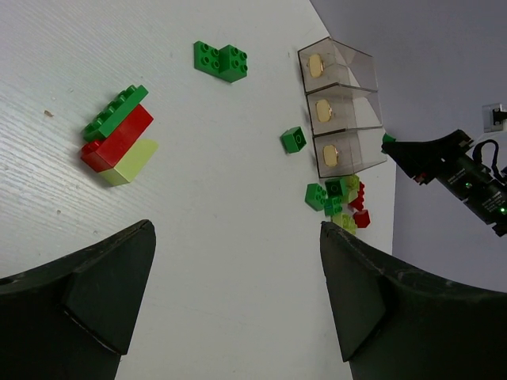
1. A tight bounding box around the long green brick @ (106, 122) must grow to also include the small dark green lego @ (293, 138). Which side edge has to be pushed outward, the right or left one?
right
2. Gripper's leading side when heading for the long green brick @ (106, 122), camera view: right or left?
left
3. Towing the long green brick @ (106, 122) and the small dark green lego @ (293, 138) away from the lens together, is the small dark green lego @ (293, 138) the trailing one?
no
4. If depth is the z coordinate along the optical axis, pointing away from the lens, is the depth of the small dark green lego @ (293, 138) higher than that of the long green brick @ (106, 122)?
yes
